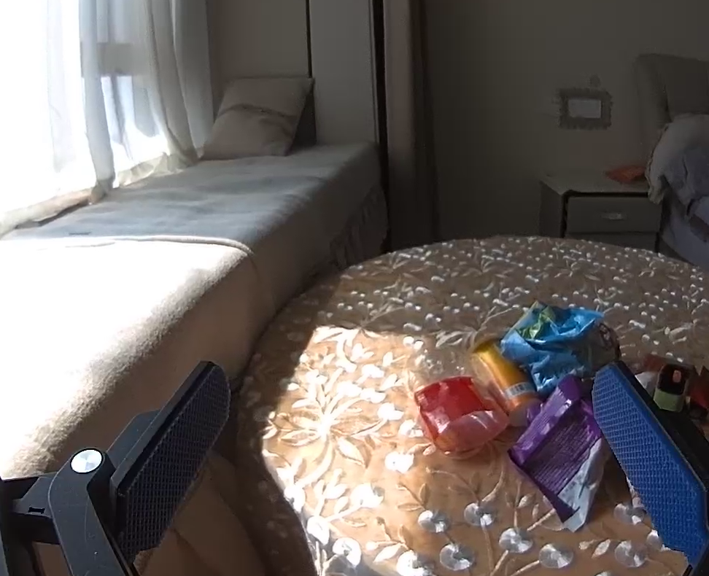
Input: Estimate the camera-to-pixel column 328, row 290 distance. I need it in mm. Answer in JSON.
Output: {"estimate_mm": 717}
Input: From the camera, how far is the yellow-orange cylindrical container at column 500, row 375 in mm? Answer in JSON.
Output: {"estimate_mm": 408}
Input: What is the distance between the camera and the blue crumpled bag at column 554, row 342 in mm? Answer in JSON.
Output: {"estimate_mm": 368}
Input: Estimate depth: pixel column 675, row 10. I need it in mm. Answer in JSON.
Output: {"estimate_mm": 1478}
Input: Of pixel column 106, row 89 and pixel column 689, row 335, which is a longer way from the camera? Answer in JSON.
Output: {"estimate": "pixel column 106, row 89"}
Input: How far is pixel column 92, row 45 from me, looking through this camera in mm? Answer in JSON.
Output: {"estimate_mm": 993}
